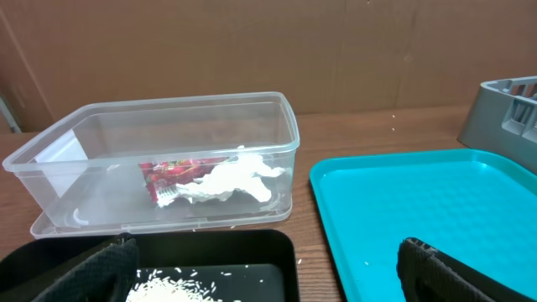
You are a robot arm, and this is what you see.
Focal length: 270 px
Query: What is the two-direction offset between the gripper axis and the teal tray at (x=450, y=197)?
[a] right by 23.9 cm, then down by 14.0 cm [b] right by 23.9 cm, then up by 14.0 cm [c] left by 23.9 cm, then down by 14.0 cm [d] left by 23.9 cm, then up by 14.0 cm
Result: a
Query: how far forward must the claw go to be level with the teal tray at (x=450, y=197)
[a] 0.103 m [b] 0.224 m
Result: b
